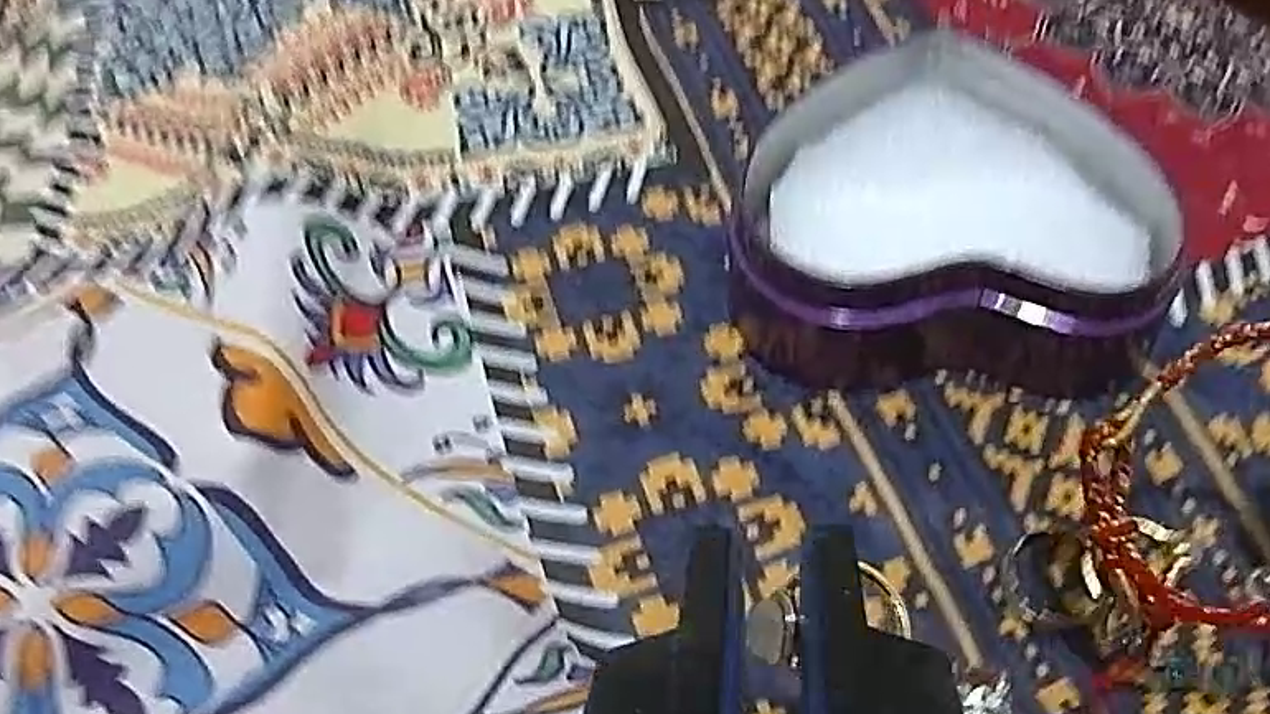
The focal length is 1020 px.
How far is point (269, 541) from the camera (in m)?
0.162
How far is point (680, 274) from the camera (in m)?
0.241
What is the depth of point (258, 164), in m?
0.218
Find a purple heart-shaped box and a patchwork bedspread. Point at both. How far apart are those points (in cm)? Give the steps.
Purple heart-shaped box: pixel (1018, 324), depth ≈ 20.5 cm
Patchwork bedspread: pixel (193, 361), depth ≈ 18.0 cm
Gap across the image ≈ 16.7 cm
Depth gap = 20.5 - 18.0 = 2.5 cm
Straight-line distance = √(gap across the image² + depth gap²) = √(16.7² + 2.5²) = 16.9 cm
